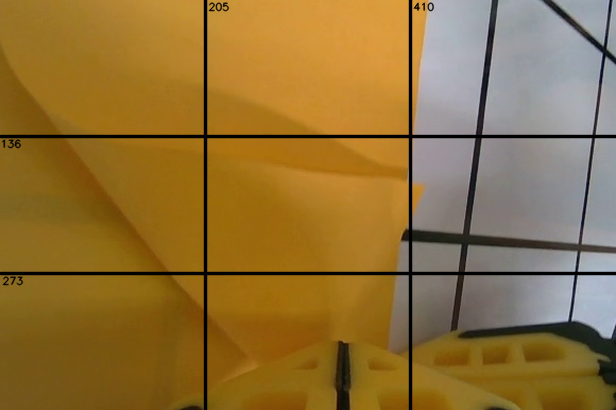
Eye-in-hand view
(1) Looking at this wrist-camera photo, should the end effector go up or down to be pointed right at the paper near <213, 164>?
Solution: It's up.
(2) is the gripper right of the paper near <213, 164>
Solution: yes
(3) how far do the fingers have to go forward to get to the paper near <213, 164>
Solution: Still 0.012 metres.
